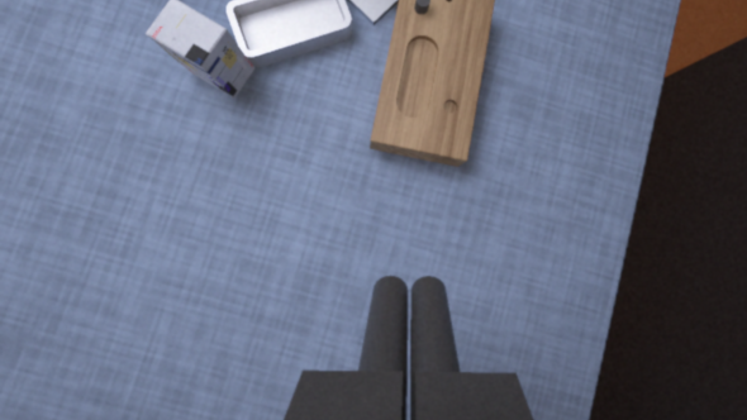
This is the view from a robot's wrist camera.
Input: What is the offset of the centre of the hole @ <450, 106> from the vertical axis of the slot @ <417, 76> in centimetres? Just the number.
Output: 2.8
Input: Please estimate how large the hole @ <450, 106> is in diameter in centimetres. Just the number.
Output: 0.9
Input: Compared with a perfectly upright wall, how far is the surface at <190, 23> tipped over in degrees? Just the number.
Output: 90
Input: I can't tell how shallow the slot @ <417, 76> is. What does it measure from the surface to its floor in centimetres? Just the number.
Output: 0.5
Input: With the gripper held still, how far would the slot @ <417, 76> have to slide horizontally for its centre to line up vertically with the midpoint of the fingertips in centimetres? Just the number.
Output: 12.0
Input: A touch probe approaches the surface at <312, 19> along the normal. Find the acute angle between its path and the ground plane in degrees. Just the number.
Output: 90
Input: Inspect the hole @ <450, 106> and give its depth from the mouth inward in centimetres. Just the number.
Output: 0.4
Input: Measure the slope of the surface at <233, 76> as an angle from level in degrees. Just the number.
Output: 90
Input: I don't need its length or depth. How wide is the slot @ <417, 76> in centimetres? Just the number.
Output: 2.1
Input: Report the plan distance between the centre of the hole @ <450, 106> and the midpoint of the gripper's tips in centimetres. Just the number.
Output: 10.7
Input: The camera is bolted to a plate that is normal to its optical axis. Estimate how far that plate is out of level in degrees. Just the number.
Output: 2
